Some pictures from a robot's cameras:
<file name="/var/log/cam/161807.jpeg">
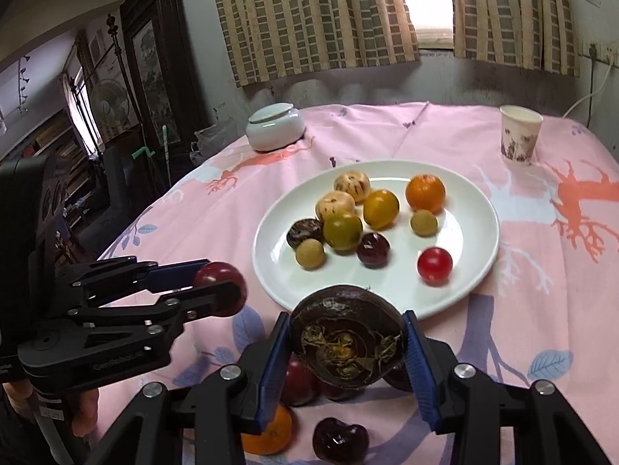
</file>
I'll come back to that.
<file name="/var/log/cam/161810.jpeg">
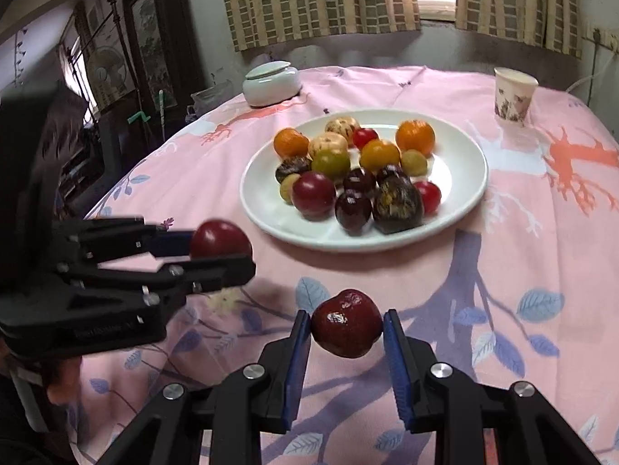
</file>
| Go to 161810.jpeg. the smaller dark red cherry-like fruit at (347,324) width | 3.0 centimeters |
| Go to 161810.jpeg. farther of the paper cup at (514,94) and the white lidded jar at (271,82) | the white lidded jar |
